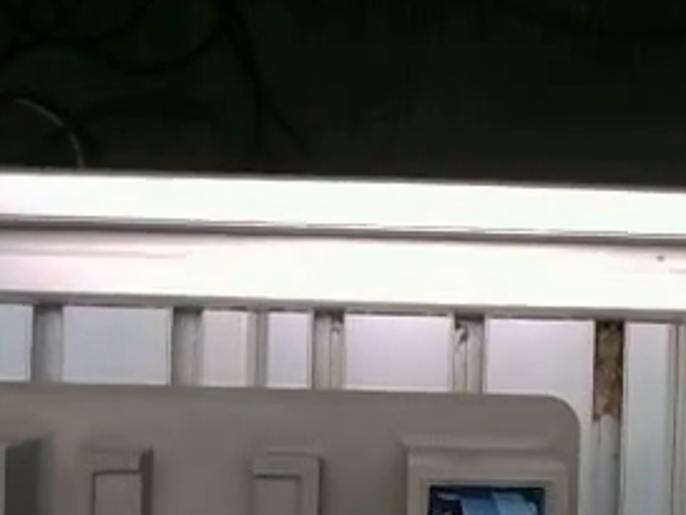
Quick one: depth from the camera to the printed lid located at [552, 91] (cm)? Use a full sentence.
I can't tell, because I don't see any printed lid.
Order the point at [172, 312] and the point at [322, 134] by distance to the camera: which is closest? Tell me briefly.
The point at [172, 312] sits closer.
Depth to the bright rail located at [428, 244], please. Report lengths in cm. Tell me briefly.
Maybe 28.2 centimetres.
